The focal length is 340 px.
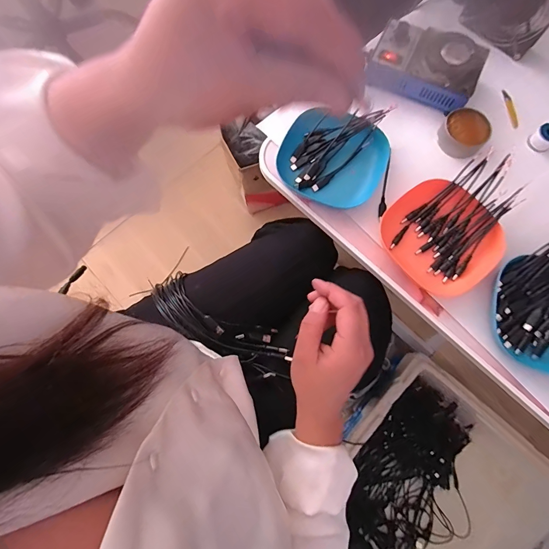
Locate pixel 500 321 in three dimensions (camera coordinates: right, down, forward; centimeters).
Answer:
(27.7, 5.8, 42.0)

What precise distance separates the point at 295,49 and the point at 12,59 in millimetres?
207

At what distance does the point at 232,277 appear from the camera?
0.522 metres

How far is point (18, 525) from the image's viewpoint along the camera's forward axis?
0.162 meters

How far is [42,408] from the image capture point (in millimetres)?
194

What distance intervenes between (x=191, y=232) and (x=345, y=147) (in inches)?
28.86

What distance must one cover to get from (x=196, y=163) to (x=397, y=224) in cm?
79.2

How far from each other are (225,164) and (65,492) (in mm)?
1001

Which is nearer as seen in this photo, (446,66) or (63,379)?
(63,379)

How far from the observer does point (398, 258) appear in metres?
0.445

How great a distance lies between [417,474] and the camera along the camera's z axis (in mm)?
791

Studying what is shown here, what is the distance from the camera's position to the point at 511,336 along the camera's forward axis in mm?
416

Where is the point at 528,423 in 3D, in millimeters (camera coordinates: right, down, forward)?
(594, 349, 802)

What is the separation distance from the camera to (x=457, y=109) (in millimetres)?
478

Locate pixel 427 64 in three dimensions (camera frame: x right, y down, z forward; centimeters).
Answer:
(21.5, -29.6, 48.1)

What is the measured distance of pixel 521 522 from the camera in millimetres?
720

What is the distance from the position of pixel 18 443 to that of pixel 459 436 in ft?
2.881

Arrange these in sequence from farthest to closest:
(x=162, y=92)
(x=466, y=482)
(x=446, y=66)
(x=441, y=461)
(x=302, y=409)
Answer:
(x=466, y=482)
(x=441, y=461)
(x=446, y=66)
(x=302, y=409)
(x=162, y=92)

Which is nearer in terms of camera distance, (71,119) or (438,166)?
(71,119)

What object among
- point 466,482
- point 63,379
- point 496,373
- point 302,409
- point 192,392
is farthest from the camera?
point 466,482

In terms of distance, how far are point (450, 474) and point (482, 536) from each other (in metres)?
0.123

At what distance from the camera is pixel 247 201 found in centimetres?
97.0

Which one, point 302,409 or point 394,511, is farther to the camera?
point 394,511
